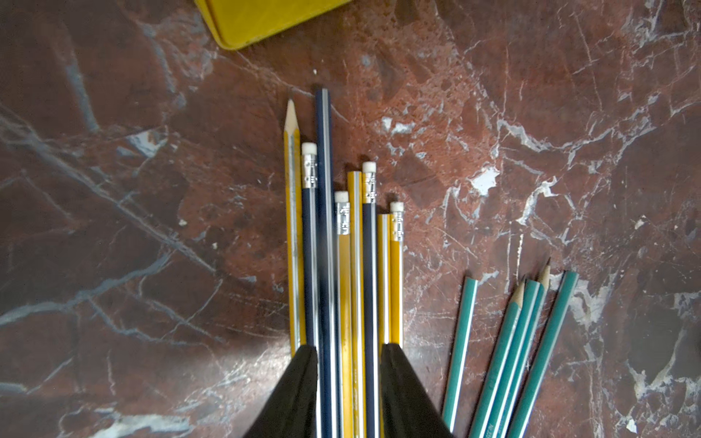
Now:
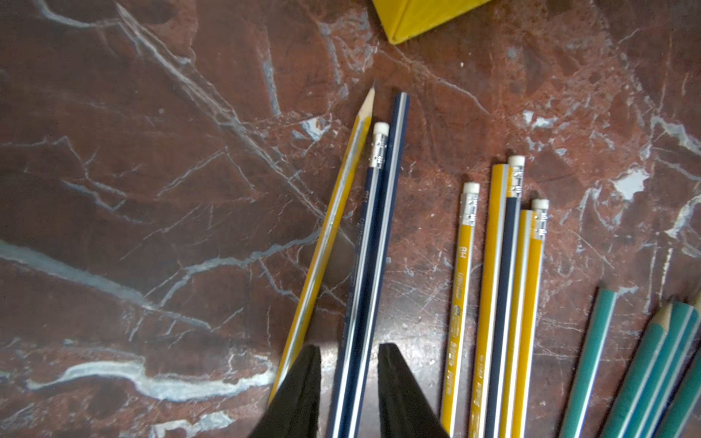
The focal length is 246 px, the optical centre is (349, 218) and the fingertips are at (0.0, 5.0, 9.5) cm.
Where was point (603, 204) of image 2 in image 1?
[463, 201]
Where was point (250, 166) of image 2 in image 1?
[62, 192]
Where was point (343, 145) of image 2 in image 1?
[186, 160]
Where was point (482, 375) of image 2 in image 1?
[357, 379]
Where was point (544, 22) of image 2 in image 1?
[394, 31]
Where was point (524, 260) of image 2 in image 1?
[385, 261]
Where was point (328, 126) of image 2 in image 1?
[164, 140]
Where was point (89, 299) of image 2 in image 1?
out of view
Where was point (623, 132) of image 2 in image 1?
[475, 135]
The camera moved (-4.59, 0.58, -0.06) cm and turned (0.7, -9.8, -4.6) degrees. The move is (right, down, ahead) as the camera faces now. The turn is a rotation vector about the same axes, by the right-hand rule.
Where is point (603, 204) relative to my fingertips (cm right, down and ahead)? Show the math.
Same point in image 1: (463, 201)
Lens distortion: small
Without the rotation = (463, 201) rotated by (-0.7, 9.8, 4.6) degrees = (520, 214)
Disparity in x = 520 - 603 = -83 px
Pixels from centre = 520 - 349 = 171 px
Depth = (focal length * move right - pixels from centre * move ahead) / disparity = (246 * (-4.59) - 171 * (-0.06)) / (-83) = (-1129.14 - (-10.26)) / (-83) = -1118.88 / (-83) = 13.5 cm
Right of the camera = (x - centre x) * depth / focal length = (603 - 349) * 13.5 / 246 = 13.9 cm
Down from the camera = (y - centre y) * depth / focal length = (204 - 218) * 13.5 / 246 = -0.8 cm
Offset = (right, down, depth) - fingertips = (13.9, -0.8, 13.5) - (0.0, 5.0, 9.5) = (13.9, -5.8, 4.0) cm
Between the fingers? no
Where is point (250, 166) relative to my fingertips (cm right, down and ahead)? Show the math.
Same point in image 1: (62, 192)
Lens distortion: small
Without the rotation = (62, 192) rotated by (-0.7, 9.8, 4.6) degrees = (148, 181)
Disparity in x = 148 - 250 = -102 px
Pixels from centre = 148 - 349 = -201 px
Depth = (focal length * move right - pixels from centre * move ahead) / disparity = (246 * (-4.59) - (-201) * (-0.06)) / (-102) = (-1129.14 - 12.06) / (-102) = -1141.2 / (-102) = 11.2 cm
Right of the camera ≈ -4.5 cm
Down from the camera ≈ -2.2 cm
Offset = (right, down, depth) - fingertips = (-4.5, -2.2, 11.2) - (0.0, 5.0, 9.5) = (-4.5, -7.2, 1.7) cm
Between the fingers? no
